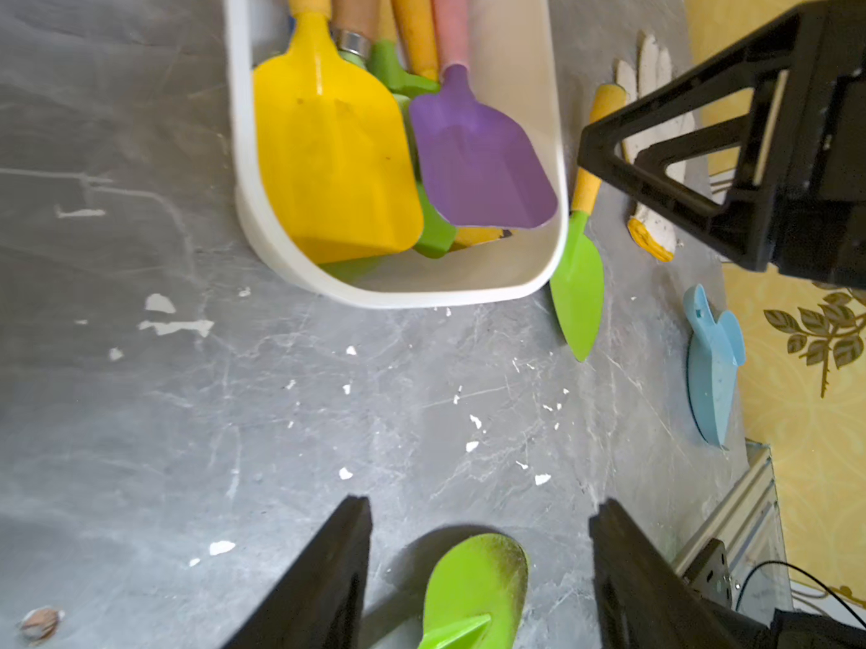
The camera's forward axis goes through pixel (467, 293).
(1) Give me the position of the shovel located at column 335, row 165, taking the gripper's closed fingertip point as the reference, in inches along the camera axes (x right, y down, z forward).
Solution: (-2.4, -4.0, 3.7)
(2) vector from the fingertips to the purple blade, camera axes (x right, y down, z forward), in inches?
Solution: (0.3, -3.9, 4.6)
